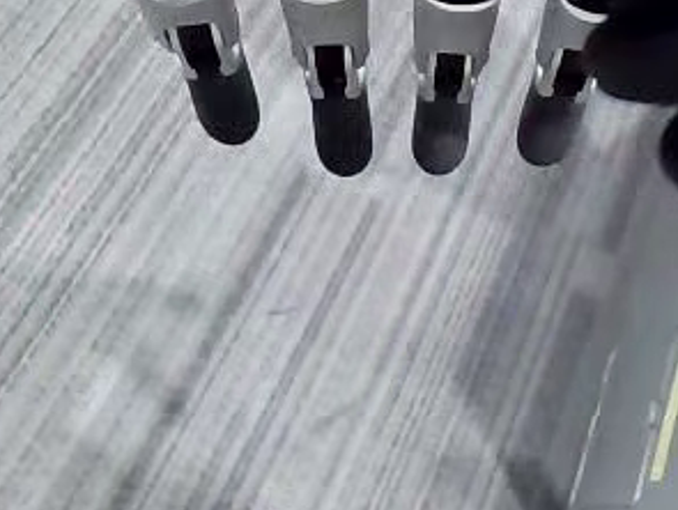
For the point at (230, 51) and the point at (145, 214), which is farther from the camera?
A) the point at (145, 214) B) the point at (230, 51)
A)
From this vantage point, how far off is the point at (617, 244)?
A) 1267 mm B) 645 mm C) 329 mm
B)
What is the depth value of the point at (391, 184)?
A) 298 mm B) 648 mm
B)
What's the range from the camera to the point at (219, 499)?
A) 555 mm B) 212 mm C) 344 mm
A)
